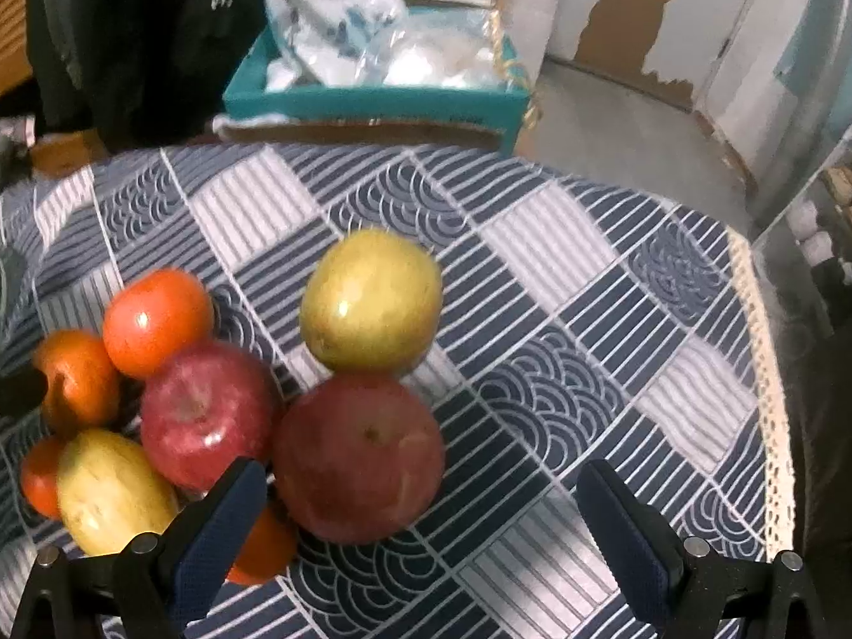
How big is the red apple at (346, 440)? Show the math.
Physical span ≈ 6.6 cm
Edges: (315, 388), (400, 529)
Span in the image = √((400 - 315)² + (529 - 388)²) = 165 px
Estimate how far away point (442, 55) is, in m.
0.363
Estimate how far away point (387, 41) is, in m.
0.358
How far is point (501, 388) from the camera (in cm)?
21.8
